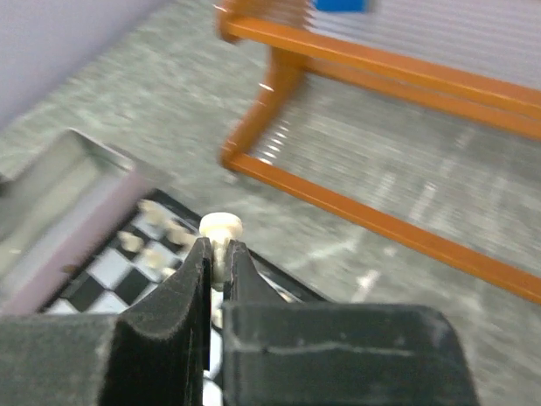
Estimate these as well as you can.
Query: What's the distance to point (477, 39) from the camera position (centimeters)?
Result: 28.4
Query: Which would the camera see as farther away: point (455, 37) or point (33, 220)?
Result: point (33, 220)
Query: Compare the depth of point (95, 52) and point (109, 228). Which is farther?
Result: point (95, 52)
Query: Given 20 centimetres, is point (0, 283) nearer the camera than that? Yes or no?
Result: no
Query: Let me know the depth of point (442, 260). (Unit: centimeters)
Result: 33.8
